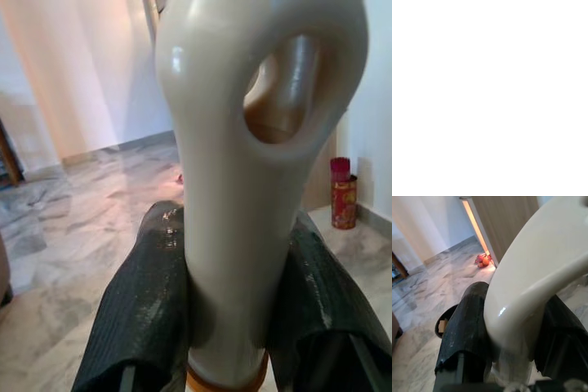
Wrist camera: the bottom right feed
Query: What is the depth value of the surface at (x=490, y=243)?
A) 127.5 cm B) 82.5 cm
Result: A) 127.5 cm
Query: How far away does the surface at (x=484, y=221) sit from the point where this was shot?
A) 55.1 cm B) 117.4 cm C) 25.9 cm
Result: B) 117.4 cm
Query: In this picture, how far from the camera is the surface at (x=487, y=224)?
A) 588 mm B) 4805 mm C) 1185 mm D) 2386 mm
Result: C) 1185 mm
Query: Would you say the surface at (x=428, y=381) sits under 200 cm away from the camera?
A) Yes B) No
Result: A) Yes
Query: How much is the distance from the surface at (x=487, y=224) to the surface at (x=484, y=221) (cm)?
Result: 2.3 cm.
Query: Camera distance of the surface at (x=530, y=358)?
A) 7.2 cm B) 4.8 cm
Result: A) 7.2 cm
